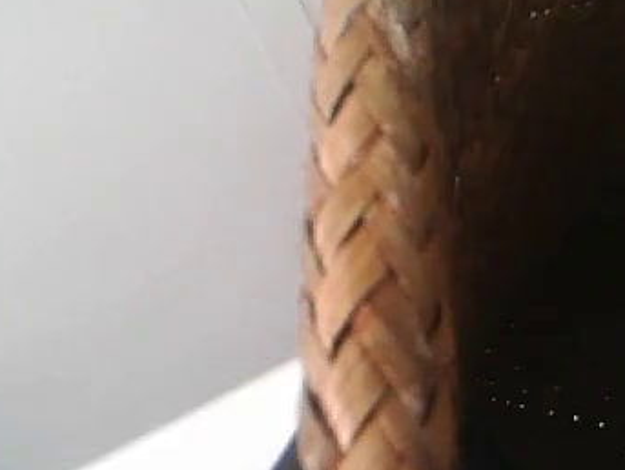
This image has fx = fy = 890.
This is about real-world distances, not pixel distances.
| Euclidean distance the point at 166,17 to the point at 234,436 | 46.0 centimeters. |
| distance from camera to the point at 166,17 | 91.4 centimeters. |
| straight-line distance the point at 175,441 to the point at 234,186 | 40.6 centimeters. |
| distance from camera to the point at 135,10 | 90.3 centimeters. |
| 3D dist the point at 59,77 to the point at 135,10 | 10.2 centimeters. |
| less depth (the point at 234,436 vs the point at 59,77) | The point at 234,436. |
| the point at 152,172 range from camera | 98.8 centimeters. |
| farther from viewpoint the point at 234,186 vs the point at 175,441 | The point at 234,186. |
